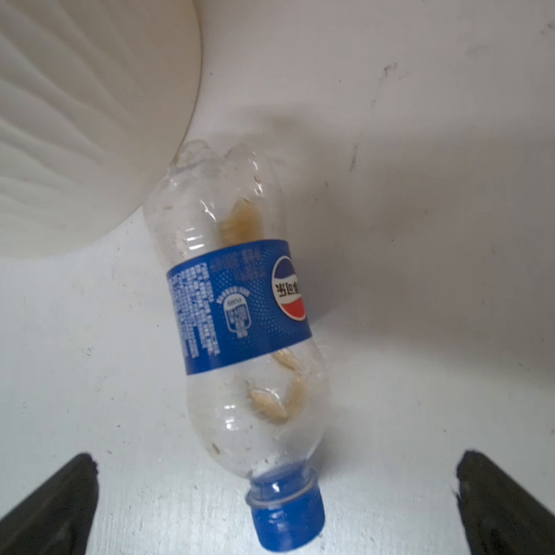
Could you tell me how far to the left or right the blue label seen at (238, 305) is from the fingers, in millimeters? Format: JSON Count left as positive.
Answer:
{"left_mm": 14}
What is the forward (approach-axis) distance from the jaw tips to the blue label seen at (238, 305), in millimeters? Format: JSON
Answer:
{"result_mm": 53}
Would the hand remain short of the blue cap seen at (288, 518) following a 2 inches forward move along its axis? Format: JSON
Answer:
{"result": false}
